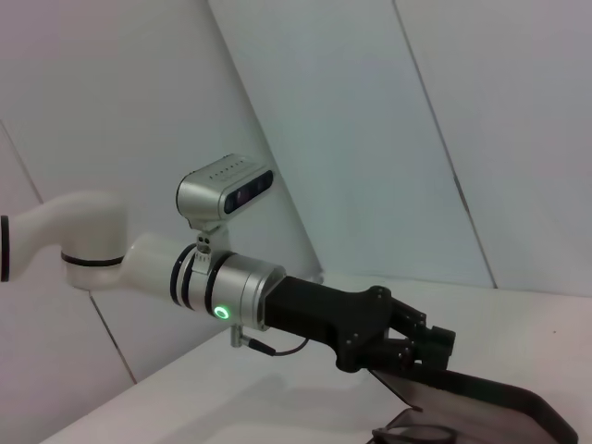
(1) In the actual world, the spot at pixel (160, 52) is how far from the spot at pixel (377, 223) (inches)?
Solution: 18.2 in
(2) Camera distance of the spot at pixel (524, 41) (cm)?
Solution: 56.3 cm
